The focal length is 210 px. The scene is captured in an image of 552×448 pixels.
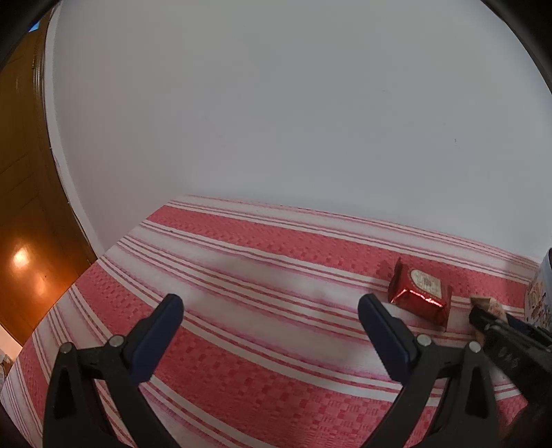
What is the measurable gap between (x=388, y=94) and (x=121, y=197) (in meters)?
0.74

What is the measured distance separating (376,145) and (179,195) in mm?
406

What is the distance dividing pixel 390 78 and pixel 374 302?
0.875 feet

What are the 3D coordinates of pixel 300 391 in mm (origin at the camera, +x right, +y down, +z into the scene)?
(20, 109, 117)

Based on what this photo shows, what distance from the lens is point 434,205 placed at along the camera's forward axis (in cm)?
24.9

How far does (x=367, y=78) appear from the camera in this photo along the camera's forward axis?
0.638 feet

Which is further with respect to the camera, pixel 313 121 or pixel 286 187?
pixel 286 187

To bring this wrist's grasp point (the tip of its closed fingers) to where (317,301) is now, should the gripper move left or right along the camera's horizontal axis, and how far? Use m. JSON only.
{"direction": "right", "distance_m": 0.041}

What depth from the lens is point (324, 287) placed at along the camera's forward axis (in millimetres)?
195

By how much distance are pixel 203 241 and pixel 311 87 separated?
0.25m

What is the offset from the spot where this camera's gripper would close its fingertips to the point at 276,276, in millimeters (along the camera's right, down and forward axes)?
(5, 7, 82)

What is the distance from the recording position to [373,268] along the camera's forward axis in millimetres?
209

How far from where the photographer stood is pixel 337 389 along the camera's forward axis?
11.5cm

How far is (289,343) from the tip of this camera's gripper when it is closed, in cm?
5.6

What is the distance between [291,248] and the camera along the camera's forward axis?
246mm

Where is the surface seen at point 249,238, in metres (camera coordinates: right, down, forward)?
(-0.028, 0.004, 0.268)

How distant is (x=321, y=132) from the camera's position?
0.27 metres

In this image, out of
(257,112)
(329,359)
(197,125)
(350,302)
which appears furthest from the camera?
(197,125)

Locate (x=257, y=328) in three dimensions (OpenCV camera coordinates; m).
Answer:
(-0.012, 0.077, 0.165)

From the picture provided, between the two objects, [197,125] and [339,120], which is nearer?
[339,120]

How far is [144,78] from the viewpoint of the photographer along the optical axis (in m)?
0.29

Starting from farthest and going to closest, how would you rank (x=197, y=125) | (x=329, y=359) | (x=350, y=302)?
(x=197, y=125)
(x=350, y=302)
(x=329, y=359)

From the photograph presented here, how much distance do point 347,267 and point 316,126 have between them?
0.630 ft

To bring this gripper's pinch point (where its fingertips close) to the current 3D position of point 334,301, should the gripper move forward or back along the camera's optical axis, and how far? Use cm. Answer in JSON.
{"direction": "forward", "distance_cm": 5.1}

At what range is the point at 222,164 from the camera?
1.182ft

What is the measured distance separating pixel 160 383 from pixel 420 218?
37.9cm

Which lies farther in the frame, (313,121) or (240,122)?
(240,122)
